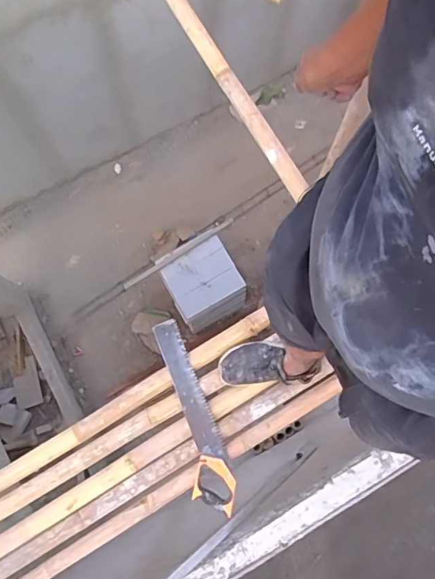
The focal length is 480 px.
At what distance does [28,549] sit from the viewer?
1.29m

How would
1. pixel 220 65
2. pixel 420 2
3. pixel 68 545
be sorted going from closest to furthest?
1. pixel 420 2
2. pixel 68 545
3. pixel 220 65

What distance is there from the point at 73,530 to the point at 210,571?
412 millimetres

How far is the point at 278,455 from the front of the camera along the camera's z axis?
7.012ft

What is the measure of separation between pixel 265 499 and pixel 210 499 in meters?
0.39

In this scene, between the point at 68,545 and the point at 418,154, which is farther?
the point at 68,545

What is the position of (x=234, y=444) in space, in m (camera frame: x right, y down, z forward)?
(0.047, 0.442, 1.349)

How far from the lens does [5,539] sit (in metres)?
1.31

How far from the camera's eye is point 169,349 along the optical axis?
1.40 m

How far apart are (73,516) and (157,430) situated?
32.8 centimetres

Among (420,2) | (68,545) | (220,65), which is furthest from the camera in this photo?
(220,65)

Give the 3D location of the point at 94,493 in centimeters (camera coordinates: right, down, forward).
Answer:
(-34.7, 58.0, 133.3)

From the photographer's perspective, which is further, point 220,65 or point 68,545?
point 220,65

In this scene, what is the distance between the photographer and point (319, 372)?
1.36 m

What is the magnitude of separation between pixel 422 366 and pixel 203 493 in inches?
42.82

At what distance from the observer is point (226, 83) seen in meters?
1.70

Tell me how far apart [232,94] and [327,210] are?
1405 mm

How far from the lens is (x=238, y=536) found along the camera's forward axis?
1.41 m

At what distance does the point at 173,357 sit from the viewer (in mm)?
1395

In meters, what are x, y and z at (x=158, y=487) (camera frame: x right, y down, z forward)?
(-0.164, 0.557, 1.322)

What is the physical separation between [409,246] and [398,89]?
10.1 cm

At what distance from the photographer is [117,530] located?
1300mm
